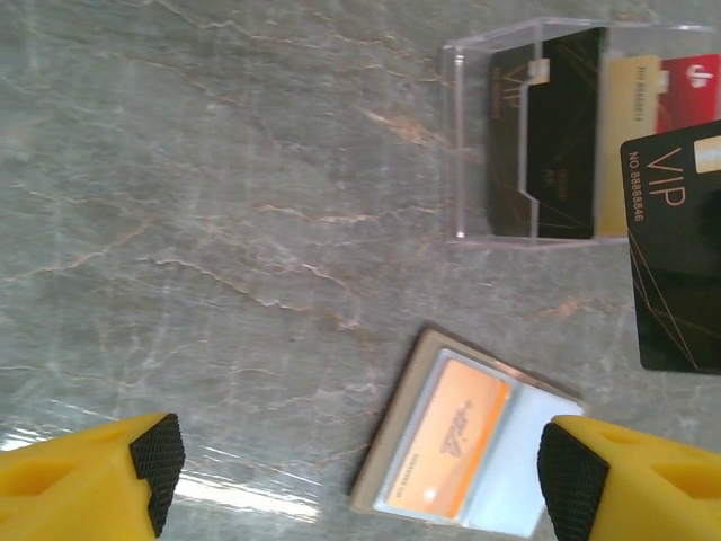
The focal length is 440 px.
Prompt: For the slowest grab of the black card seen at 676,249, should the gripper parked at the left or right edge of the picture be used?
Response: left

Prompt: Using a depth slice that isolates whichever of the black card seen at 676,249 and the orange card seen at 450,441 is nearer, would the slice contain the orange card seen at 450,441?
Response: no

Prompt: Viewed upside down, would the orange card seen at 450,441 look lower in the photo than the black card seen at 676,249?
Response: no

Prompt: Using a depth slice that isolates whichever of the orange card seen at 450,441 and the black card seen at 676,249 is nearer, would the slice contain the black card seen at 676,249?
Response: yes

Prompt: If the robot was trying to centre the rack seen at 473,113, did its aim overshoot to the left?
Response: yes

